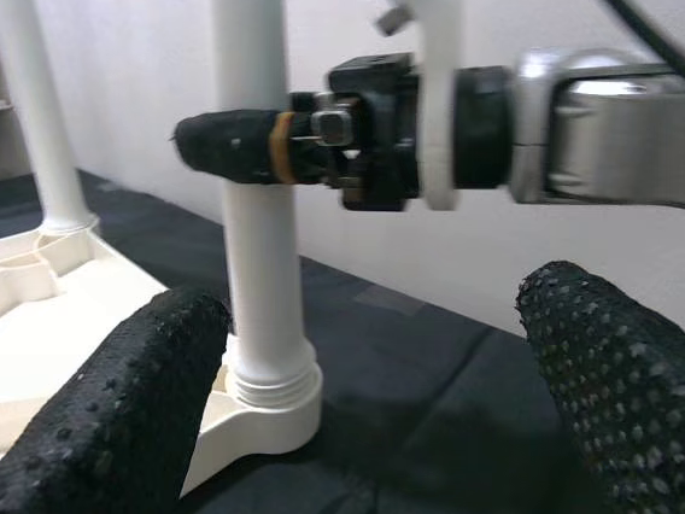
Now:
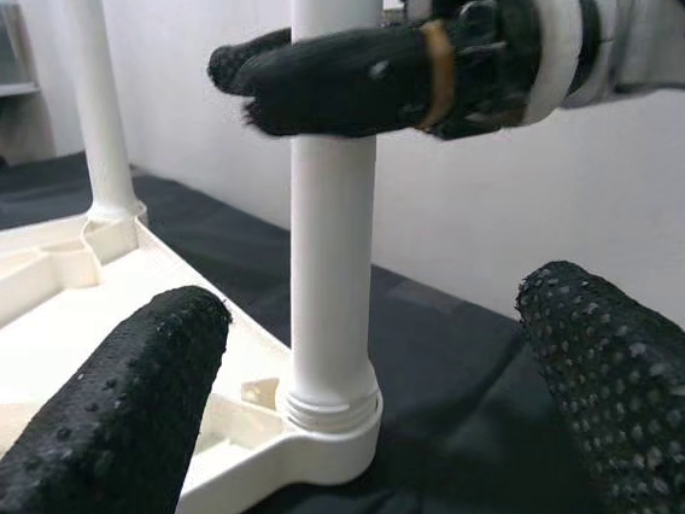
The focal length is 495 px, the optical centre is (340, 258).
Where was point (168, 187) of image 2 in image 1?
[141, 200]
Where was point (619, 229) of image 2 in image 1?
[571, 229]
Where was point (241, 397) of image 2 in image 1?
hidden
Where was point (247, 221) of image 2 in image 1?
[219, 231]
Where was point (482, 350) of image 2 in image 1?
[443, 352]
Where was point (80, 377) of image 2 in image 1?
on the gripper
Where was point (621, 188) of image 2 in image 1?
hidden
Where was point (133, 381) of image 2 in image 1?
on the gripper
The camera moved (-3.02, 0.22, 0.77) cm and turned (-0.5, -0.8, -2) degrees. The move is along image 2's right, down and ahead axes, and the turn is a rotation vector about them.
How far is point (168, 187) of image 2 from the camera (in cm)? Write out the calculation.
In image 1: (141, 200)
Lens distortion: small
Without the rotation = (141, 200) rotated by (0.5, 0.8, 2) degrees = (151, 189)
Parallax in x = 151 - 168 = -17 px
Pixels from centre = 151 - 340 = -189 px
Depth = (focal length · move right - pixels from centre · move ahead) / parallax = (495 · (-3.02) - (-189) · 0.77) / (-17) = (-1494.9 - (-145.53)) / (-17) = -1349.37 / (-17) = 79.4 cm
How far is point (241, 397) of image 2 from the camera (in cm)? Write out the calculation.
In image 1: hidden, so can't triangulate
Depth by eye ≈ 33.5 cm
